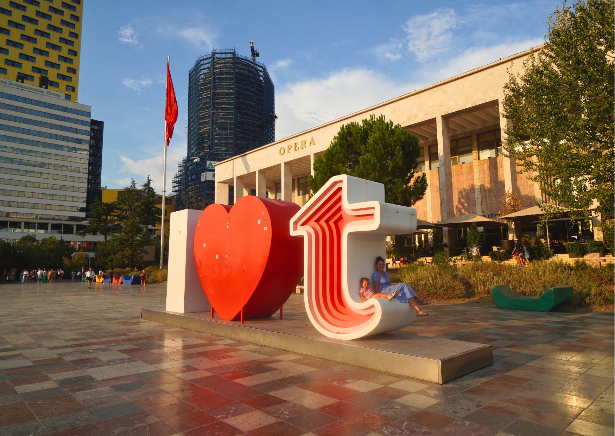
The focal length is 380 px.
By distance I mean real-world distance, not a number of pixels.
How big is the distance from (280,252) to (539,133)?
439 inches

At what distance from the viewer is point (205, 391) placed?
455cm

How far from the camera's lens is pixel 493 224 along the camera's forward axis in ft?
74.4

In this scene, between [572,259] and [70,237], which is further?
[70,237]

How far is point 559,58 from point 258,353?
45.5ft

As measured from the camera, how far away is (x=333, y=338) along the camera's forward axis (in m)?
6.30

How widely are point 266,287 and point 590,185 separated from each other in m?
11.9

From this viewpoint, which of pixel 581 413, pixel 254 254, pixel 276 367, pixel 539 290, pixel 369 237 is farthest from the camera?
pixel 539 290

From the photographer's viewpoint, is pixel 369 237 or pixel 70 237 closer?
pixel 369 237

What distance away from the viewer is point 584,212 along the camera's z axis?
499 inches

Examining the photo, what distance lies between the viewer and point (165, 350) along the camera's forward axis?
6801 mm

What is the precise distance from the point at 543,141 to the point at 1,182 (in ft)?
272

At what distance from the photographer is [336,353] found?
5906 mm

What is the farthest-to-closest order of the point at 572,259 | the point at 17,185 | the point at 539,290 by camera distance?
the point at 17,185 → the point at 572,259 → the point at 539,290

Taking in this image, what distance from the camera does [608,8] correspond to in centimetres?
1198

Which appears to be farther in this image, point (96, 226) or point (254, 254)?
point (96, 226)

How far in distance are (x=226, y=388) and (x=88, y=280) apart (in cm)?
3088

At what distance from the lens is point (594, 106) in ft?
38.7

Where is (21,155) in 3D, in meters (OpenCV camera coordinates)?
(-52.34, -11.51, 70.44)

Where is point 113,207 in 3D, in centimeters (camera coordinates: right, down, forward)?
(-2681, -149, 5319)

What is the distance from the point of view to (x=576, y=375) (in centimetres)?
507

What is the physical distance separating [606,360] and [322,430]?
16.6 ft

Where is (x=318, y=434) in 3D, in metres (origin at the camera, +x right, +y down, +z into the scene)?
(0.10, 1.88, 3.33)
